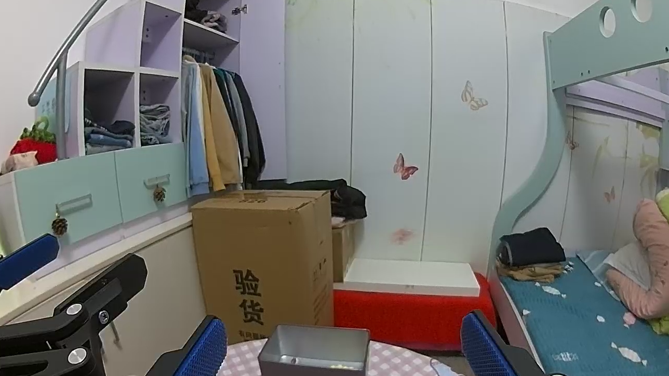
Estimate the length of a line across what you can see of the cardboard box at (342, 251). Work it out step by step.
Actual span: about 28.0 cm
Opposite edges: (339, 282), (345, 222)
Apparent span = sqrt((345 - 339)^2 + (282 - 222)^2) = 60 px
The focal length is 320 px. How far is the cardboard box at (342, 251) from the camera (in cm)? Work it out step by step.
Depth = focal length * actual span / apparent span = 320 * 28.0 / 60 = 149.3 cm
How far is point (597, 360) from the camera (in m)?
0.73
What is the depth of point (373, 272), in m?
1.59
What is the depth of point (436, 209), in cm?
161.8
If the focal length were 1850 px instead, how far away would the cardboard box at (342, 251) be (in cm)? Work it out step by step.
Depth = focal length * actual span / apparent span = 1850 * 28.0 / 60 = 863.3 cm
